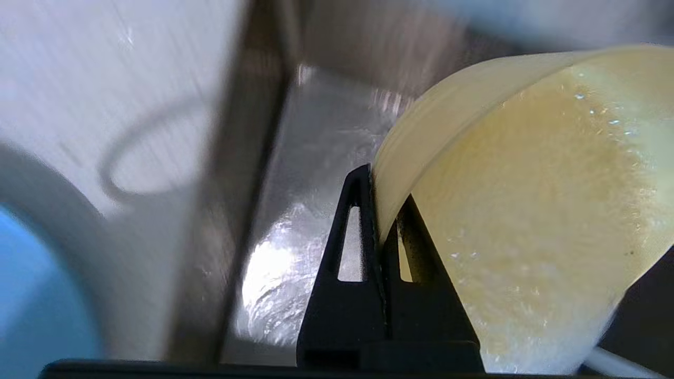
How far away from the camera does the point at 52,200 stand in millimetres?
168

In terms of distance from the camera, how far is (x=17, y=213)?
6.33 inches

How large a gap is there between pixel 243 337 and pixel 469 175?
34.1cm

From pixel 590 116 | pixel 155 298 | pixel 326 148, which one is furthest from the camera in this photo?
pixel 326 148

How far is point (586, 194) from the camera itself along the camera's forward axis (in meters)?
0.147

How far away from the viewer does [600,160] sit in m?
0.141

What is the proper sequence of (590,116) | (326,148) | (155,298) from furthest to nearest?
(326,148) → (155,298) → (590,116)

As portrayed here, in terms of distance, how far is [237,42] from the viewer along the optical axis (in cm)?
17.6

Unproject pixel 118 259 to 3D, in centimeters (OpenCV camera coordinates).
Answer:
(-11.5, 3.5, 17.7)

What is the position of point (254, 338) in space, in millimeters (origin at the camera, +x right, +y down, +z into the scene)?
(-97, 169, 392)

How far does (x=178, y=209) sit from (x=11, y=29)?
0.112 metres

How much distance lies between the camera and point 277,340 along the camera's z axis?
39.6cm

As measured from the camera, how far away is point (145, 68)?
0.169 m

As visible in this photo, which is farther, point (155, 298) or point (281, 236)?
point (281, 236)

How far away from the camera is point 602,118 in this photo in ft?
0.435

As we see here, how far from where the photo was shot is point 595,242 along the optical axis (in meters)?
0.150

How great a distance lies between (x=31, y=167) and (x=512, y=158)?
228mm

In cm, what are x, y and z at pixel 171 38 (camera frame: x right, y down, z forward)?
(-8.3, -7.8, 16.9)

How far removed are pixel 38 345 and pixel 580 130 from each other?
273 mm

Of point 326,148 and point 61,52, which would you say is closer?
point 61,52

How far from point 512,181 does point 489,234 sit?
2.6 cm

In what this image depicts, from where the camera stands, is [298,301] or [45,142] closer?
[45,142]

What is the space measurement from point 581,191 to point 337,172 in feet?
0.855
